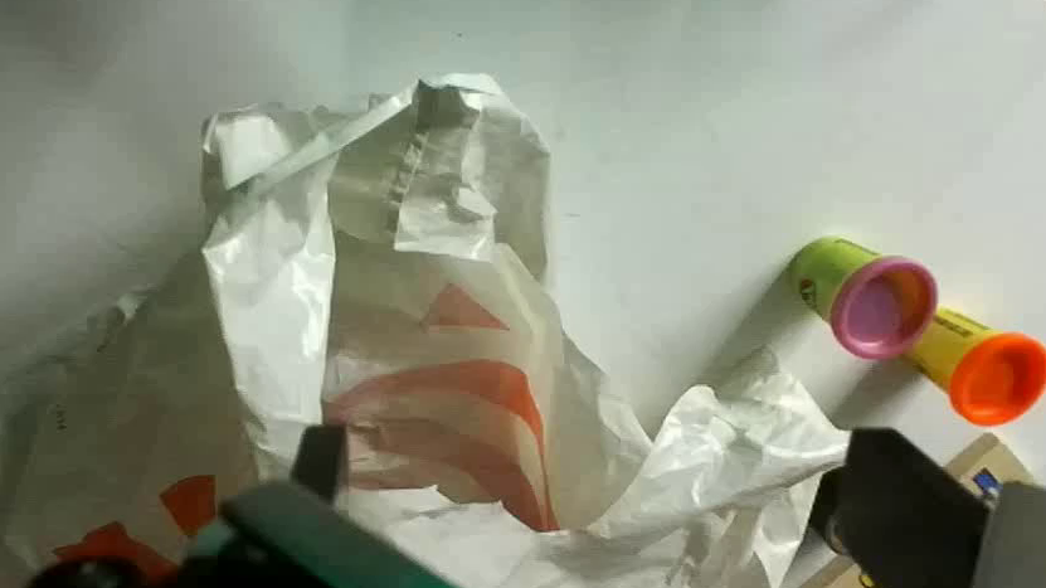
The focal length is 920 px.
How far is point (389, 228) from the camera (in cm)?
34.2
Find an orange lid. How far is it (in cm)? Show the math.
Pixel: (1003, 369)
Opposite edges: (963, 415), (1037, 341)
Apparent size = √((1037 − 963)² + (415 − 341)²) = 105 px
True size ≈ 5.4 cm
Distance = focal length × true size / apparent size = 920 × 5.4 / 105 = 47.3 cm
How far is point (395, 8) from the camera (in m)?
0.407
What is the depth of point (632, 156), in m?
0.453
